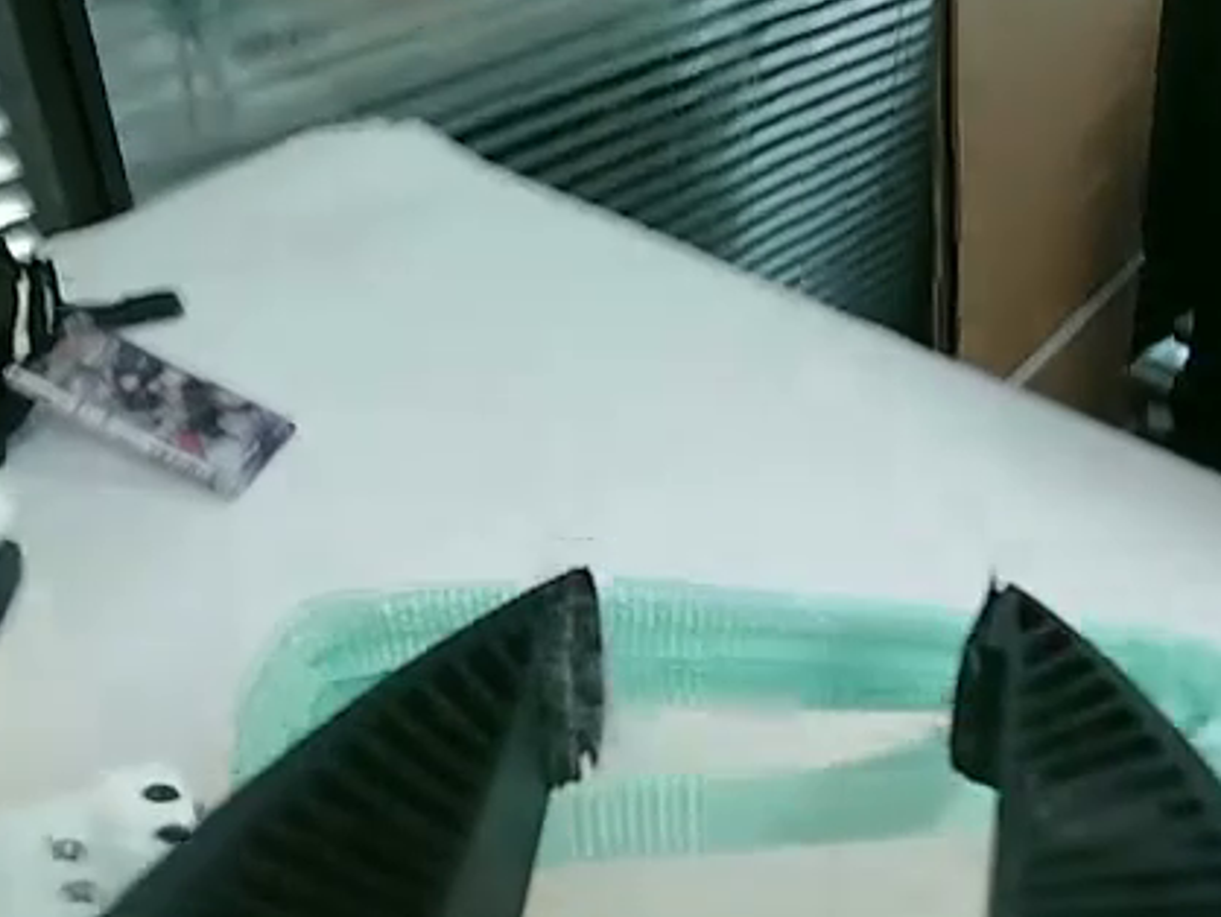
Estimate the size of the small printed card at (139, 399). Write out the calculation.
Physical size ≈ 9.5 cm
Endpoints: (44, 353), (267, 462)
Size in the image = sqrt((267 - 44)^2 + (462 - 353)^2) = 248 px
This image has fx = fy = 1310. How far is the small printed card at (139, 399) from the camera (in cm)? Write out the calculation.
Depth = focal length * physical size / size in the image = 1310 * 9.5 / 248 = 50.2 cm
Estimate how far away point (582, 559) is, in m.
0.479
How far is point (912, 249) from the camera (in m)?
1.284
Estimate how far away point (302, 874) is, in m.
0.089
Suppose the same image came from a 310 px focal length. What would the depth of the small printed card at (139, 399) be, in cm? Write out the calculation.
Depth = focal length * physical size / size in the image = 310 * 9.5 / 248 = 11.9 cm
